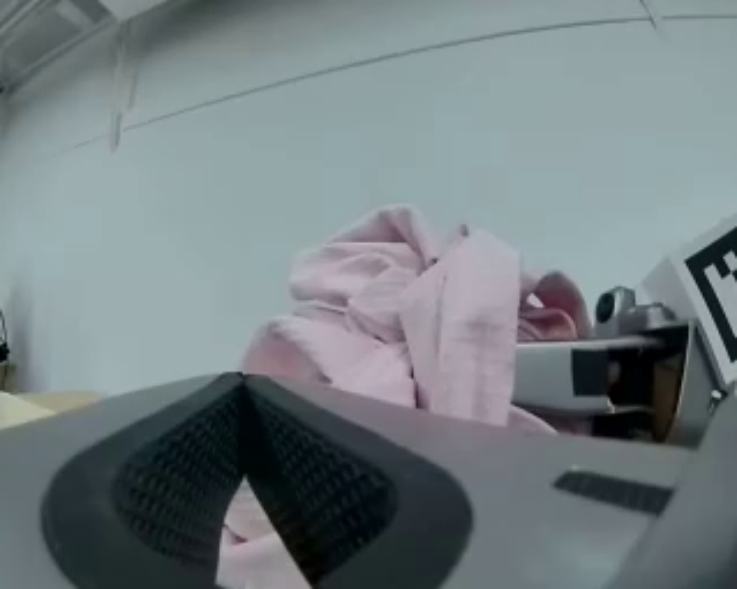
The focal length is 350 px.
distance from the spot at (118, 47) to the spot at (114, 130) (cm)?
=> 64.8
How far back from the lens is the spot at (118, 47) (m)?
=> 1.427
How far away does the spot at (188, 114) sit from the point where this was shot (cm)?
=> 141.1
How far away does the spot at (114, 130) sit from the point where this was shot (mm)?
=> 1450
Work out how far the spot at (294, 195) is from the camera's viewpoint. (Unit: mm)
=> 1305
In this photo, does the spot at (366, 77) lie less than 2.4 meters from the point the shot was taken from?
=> Yes.
